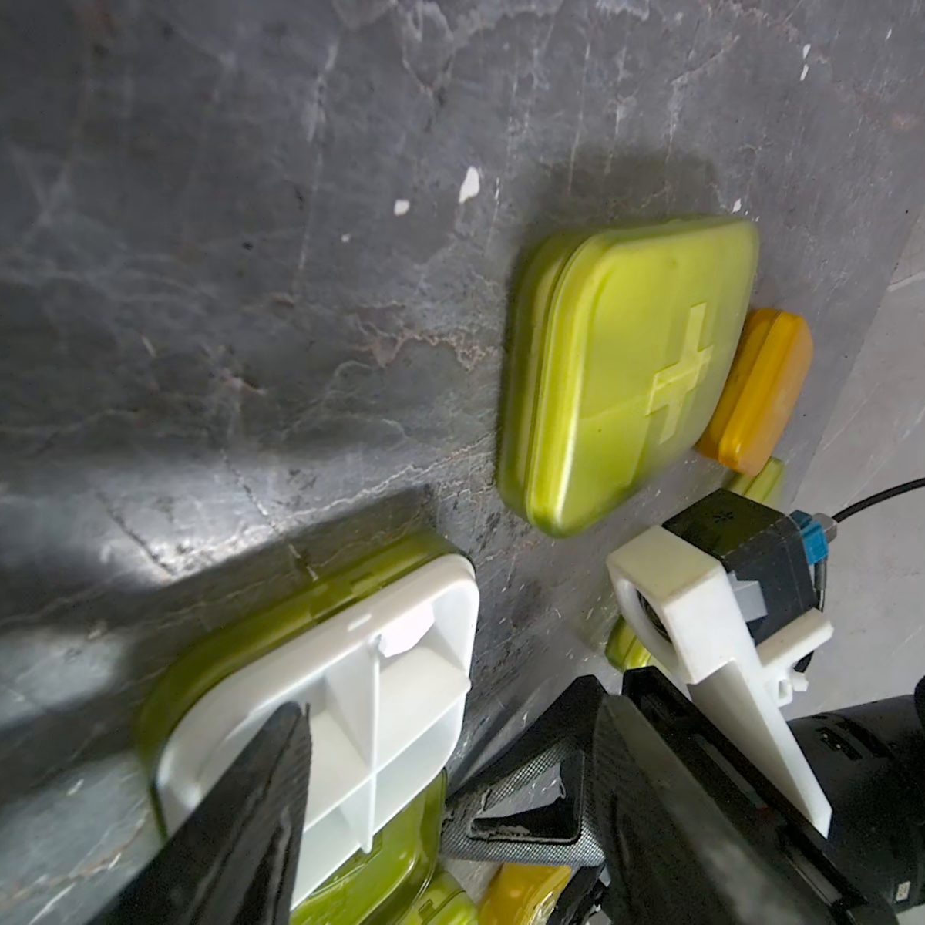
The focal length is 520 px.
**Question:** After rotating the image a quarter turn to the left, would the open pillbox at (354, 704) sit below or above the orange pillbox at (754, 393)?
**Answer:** below

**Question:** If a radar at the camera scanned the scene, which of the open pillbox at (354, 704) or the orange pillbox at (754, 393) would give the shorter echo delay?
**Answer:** the open pillbox

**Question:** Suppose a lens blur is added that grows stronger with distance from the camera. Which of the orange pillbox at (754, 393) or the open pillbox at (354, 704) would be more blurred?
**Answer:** the orange pillbox

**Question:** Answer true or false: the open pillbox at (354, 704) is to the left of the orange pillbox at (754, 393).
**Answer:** true

